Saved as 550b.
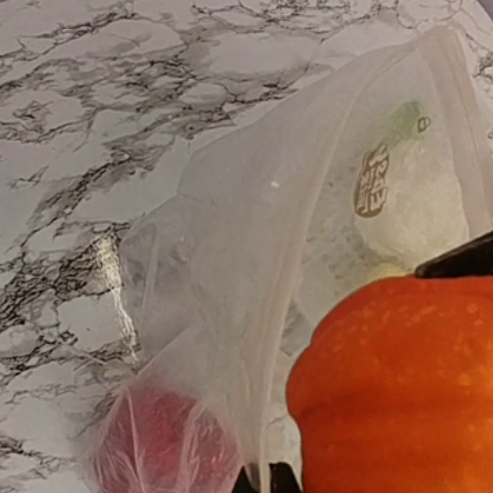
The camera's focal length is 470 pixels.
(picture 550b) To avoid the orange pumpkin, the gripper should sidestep left.
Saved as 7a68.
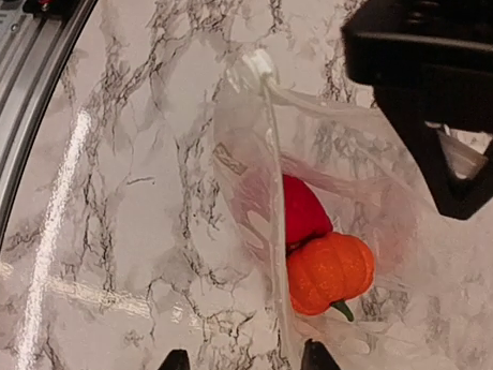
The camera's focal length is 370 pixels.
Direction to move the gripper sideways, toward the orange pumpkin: right.
